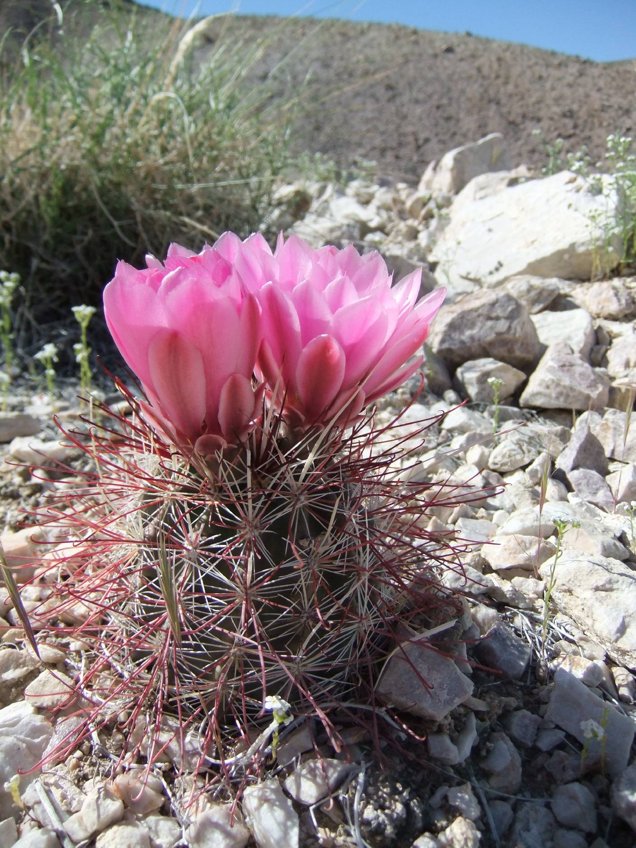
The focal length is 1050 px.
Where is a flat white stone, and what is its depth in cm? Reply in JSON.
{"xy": [315, 779], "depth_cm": 36.8}
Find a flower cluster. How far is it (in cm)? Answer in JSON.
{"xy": [264, 334], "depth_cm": 35.7}
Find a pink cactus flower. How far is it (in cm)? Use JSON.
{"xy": [190, 342], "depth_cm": 34.0}
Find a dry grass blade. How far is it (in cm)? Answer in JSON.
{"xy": [169, 589], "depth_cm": 35.0}
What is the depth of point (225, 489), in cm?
37.0
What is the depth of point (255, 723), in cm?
38.8
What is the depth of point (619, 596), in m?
0.456
